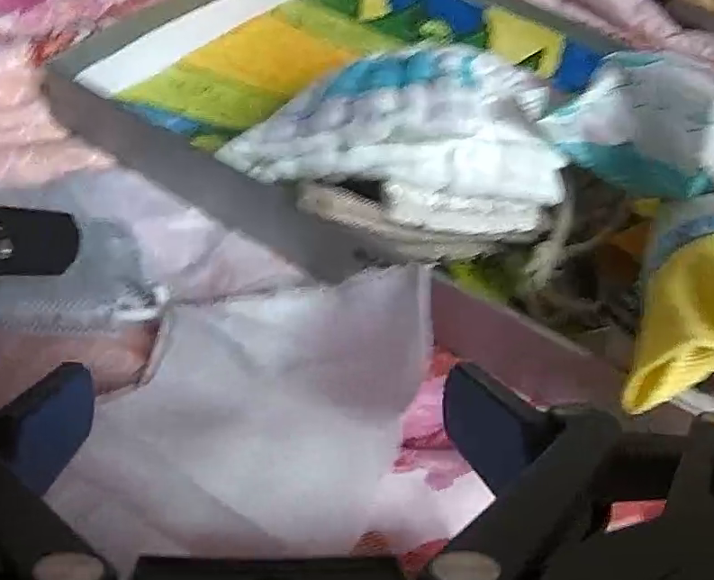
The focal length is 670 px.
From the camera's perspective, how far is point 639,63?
0.870ft

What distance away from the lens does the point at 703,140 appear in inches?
9.55

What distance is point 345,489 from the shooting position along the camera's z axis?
21.9 cm

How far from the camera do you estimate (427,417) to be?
0.25 meters

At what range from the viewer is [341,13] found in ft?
1.60

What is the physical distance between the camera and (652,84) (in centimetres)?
25.8

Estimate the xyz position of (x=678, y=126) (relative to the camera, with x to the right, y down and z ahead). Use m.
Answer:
(0.136, -0.066, 0.251)

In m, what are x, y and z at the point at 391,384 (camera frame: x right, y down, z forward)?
(0.012, 0.033, 0.237)

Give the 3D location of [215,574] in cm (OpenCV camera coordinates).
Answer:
(-1.3, 2.8, 6.0)

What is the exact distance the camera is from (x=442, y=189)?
27.0 cm

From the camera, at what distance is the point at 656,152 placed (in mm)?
257

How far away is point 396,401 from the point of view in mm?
236
